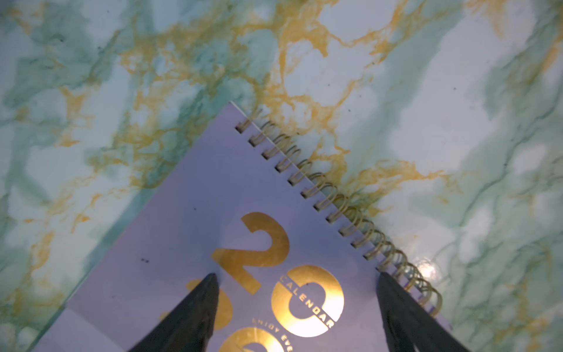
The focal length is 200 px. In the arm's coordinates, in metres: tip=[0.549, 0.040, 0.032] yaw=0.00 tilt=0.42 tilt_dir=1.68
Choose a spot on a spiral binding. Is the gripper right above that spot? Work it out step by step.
Spiral binding: pixel (396, 258)
Spot straight below the gripper: (295, 267)
Error right in the picture ≈ 0.055 m
Error up in the picture ≈ 0.007 m
Picture right, in the arm's axes = (cos(yaw), sin(yaw)) = (cos(0.00), sin(0.00)) = (1.000, 0.000)
Picture up, in the arm's axes = (-sin(yaw), cos(yaw)) = (0.000, 1.000)
Move = error right × picture right + error up × picture up = 0.055 × (1.000, 0.000) + 0.007 × (0.000, 1.000) = (0.055, 0.007) m
Target = tip + move = (0.549, 0.040) + (0.055, 0.007) = (0.604, 0.047) m
Length of the move = √(0.055² + 0.007²) = 0.055 m
Lined up (within 0.02 m)? 0.055 ≥ 0.02, so no
